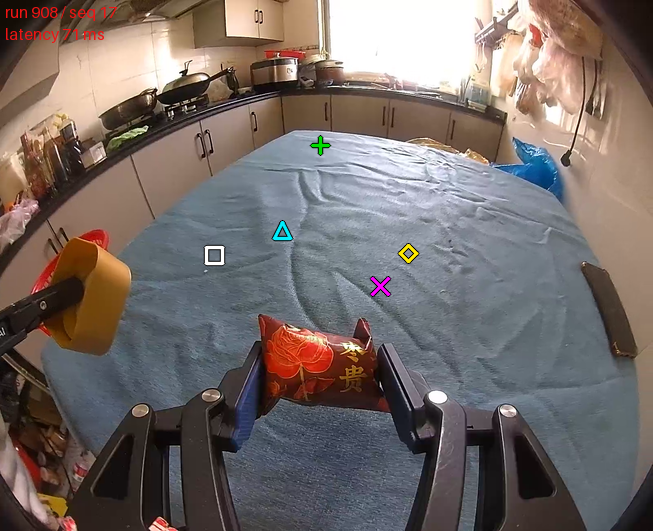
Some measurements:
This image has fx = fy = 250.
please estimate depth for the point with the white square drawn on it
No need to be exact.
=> I'd say 234 mm.
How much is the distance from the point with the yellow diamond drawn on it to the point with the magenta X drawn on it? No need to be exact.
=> approx 54 mm
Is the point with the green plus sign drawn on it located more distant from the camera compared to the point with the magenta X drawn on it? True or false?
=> True
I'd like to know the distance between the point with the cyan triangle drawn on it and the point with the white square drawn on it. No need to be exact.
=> About 75 mm, straight-line.
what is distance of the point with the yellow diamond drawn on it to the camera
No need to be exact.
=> 232 mm or so.
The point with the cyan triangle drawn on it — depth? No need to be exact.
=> It's about 257 mm away.
